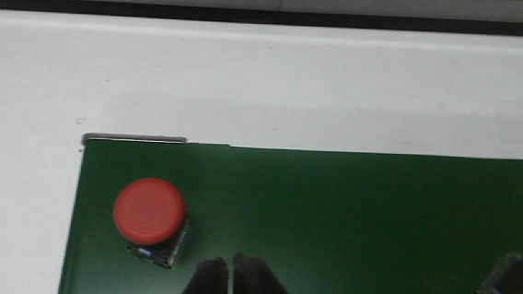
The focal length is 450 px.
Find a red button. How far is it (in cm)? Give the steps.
Pixel: (149, 207)
Endpoints: (113, 211), (184, 211)
Size in the image = 184 - 113 = 71 px
True size: about 3.9 cm
Depth = focal length * true size / size in the image = 450 * 3.9 / 71 = 24.7 cm
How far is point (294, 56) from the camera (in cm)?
45.3
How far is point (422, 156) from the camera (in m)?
0.346
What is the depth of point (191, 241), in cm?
32.1
